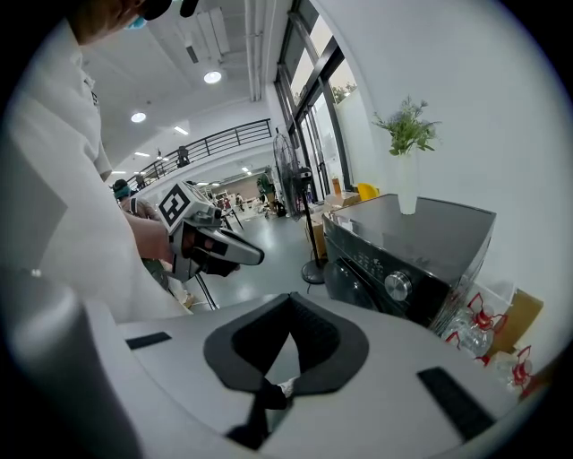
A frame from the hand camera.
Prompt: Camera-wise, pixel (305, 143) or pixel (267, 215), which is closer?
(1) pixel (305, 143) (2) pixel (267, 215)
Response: 1

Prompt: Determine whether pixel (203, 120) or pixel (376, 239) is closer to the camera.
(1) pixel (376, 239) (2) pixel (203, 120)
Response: 1

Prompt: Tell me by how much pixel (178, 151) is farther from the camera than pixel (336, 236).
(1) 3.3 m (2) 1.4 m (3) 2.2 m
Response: 1

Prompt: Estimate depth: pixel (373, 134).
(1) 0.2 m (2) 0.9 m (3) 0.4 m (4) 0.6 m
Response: 2

